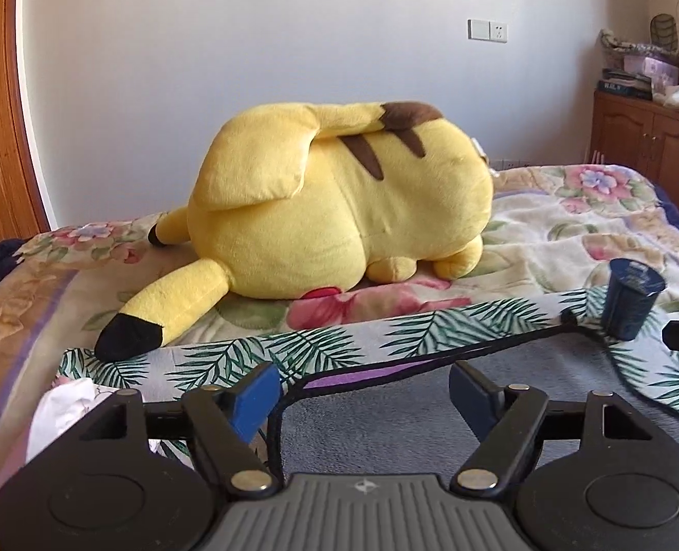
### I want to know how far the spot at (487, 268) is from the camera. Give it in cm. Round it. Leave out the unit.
49

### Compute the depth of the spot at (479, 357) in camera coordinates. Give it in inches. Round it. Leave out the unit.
12

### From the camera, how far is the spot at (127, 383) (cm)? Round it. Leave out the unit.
30

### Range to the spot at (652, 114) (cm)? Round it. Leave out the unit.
101

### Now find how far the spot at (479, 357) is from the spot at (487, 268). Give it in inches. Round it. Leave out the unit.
8

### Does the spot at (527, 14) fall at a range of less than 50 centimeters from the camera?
no

